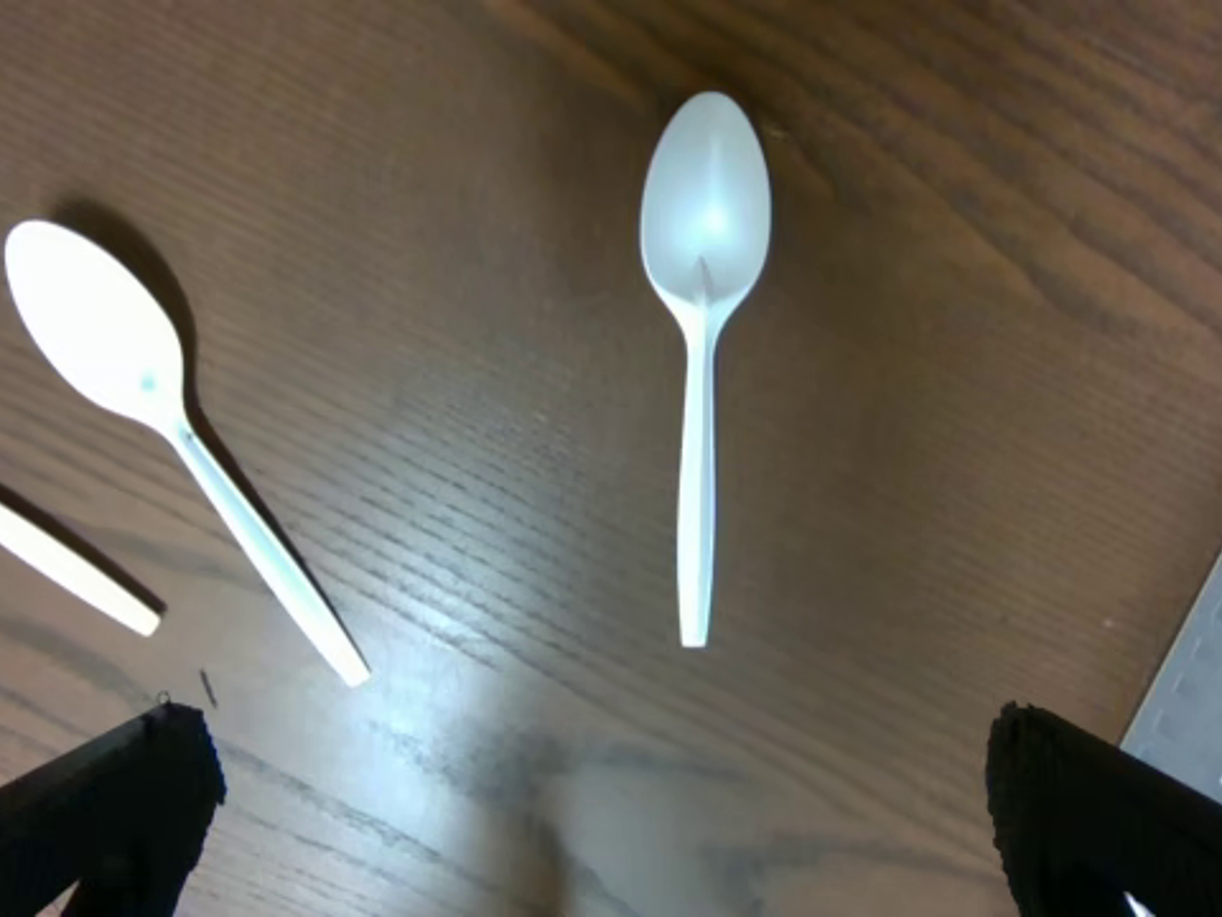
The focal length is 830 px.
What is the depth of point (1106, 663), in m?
0.278
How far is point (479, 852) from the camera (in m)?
0.289
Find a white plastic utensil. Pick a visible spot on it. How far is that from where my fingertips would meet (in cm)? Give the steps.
Where the fingertips would meet: pixel (582, 752), depth ≈ 9.5 cm
White plastic utensil: pixel (706, 192), depth ≈ 23.8 cm
Ahead = object depth - fingertip depth = 23.8 - 9.5 = 14.3 cm
Right of the fingertips ≈ 3.4 cm
Down from the fingertips ≈ -11.1 cm
Distance = sqrt(ahead^2 + right^2 + down^2) = sqrt(14.3^2 + 3.4^2 + (-11.1)^2) = 18.4 cm
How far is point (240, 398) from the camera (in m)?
0.258
